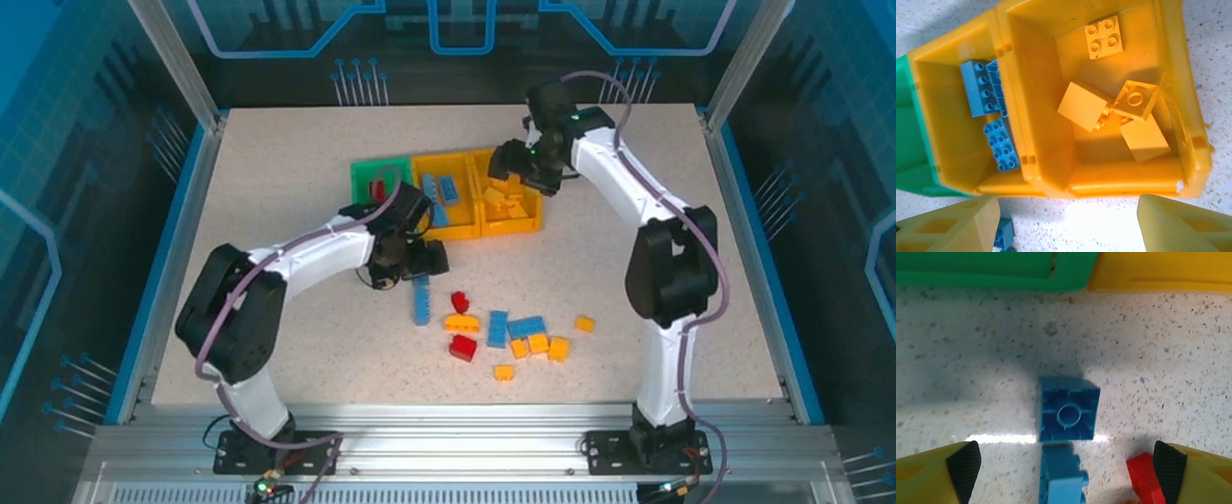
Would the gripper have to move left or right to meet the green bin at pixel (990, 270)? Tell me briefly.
Left, I think.
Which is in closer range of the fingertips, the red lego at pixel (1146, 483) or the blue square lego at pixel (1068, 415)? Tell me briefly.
My pick is the blue square lego.
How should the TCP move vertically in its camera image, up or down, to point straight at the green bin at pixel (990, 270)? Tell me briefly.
Up, toward the green bin at pixel (990, 270).
